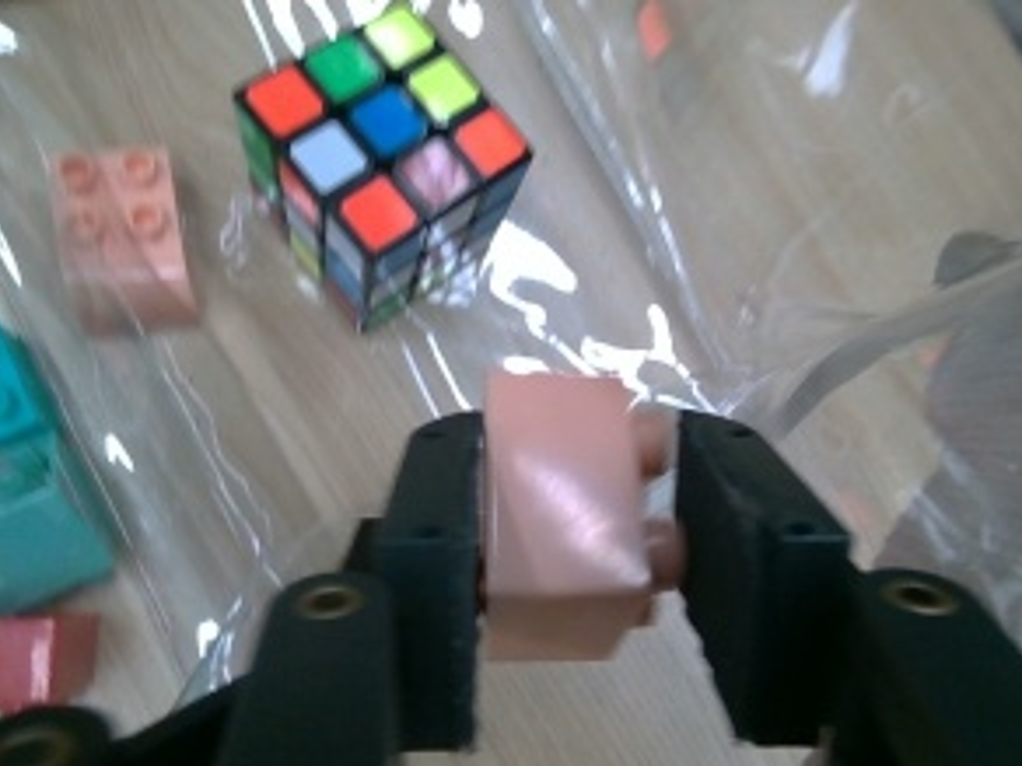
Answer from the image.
Operator: Check whether the width of the pale pink plastic building brick at 124,260 is under 0.02 m. Answer yes or no.
Robot: No.
Operator: In the real world, how long is the pale pink plastic building brick at 124,260? Measure in m. Roughly is fine.
Robot: Probably 0.05 m.
